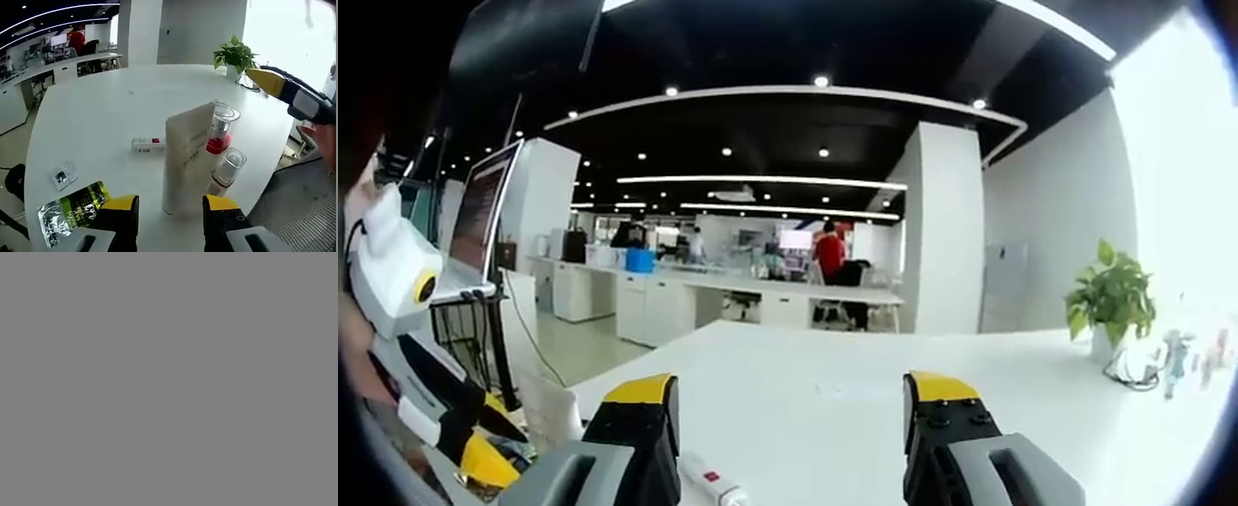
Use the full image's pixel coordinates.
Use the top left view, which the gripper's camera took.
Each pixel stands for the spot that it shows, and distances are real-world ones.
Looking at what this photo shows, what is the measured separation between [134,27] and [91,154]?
276.2 centimetres

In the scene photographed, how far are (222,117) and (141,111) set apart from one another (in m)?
0.360

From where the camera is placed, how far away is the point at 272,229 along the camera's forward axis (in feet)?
0.493

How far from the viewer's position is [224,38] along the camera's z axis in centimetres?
214.0

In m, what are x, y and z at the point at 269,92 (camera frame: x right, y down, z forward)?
(0.119, -0.041, 0.134)

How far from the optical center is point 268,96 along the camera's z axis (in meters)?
0.862

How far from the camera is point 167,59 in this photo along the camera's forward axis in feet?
10.936

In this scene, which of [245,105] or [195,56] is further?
[195,56]

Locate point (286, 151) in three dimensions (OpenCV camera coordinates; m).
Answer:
(1.517, 0.310, 1.350)

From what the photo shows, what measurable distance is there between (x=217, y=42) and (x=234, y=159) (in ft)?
9.203

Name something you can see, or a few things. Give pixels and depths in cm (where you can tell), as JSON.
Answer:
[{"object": "white bench", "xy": [101, 108], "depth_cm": 47.7}, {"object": "small square packet", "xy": [65, 176], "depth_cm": 23.1}, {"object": "red-collared bottle", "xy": [222, 127], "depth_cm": 15.6}, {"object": "tall white tube", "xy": [186, 155], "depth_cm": 11.8}, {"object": "smaller white bottle", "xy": [226, 170], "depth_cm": 15.7}, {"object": "red band", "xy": [147, 144]}]

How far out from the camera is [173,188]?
0.469ft

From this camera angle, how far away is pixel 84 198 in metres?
0.200

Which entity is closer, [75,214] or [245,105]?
[75,214]

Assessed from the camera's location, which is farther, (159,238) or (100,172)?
(100,172)

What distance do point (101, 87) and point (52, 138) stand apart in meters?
0.420

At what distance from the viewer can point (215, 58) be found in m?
1.125

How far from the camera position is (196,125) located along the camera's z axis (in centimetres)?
11.4
